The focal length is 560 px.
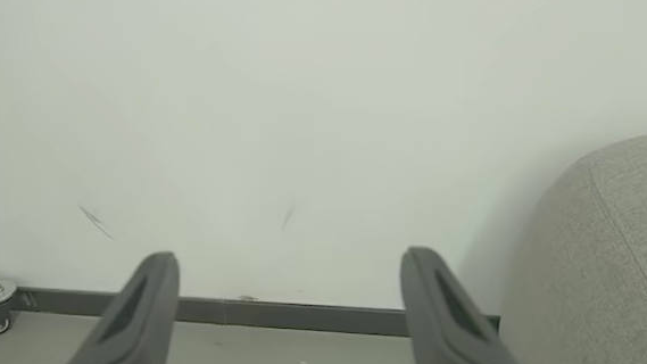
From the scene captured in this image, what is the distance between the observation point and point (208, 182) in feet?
2.132

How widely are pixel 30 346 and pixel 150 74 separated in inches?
17.53

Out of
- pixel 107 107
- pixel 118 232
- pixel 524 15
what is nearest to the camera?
pixel 524 15

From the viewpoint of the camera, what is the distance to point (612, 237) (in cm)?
39.1

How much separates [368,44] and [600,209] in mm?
245

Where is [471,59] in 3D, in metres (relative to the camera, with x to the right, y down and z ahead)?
(0.133, -0.110, 0.539)

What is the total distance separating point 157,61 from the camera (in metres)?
0.576

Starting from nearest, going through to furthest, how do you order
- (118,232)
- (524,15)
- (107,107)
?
(524,15) → (107,107) → (118,232)

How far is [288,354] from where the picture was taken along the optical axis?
724mm

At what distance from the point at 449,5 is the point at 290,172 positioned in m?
0.228

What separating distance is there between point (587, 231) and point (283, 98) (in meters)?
0.304

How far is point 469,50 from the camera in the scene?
53.5cm

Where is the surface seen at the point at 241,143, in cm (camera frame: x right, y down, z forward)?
(-8.7, -4.3, 61.5)

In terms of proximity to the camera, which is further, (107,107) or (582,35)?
(107,107)

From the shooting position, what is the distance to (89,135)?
2.080ft

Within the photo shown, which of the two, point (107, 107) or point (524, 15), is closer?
point (524, 15)

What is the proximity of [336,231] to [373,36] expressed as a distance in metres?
0.228

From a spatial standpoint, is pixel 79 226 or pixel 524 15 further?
pixel 79 226

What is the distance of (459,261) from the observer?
66.0 centimetres

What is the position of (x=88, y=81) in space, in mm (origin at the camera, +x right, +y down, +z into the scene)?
(-251, -110, 597)

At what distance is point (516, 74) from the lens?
0.541 meters

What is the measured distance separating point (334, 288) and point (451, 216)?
17.6cm

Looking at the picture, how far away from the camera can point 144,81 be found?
23.22 inches
